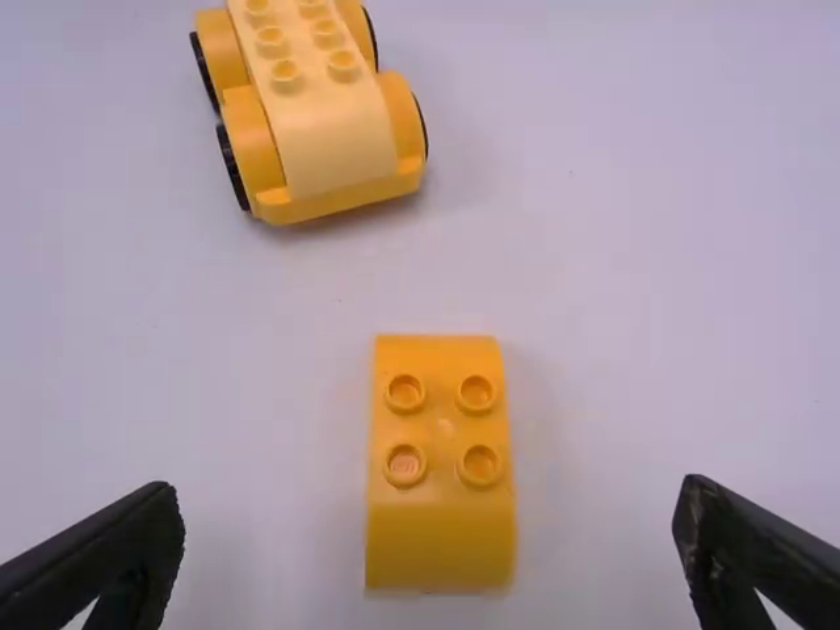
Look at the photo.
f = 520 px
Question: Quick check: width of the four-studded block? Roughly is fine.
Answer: To fit around the four-studded block, the fingers should spread 3 centimeters.

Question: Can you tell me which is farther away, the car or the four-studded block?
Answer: Of the car and the four-studded block, the more remote from the camera is the car.

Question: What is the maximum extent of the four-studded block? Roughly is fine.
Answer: The longest visible dimension of the four-studded block is 6 centimeters.

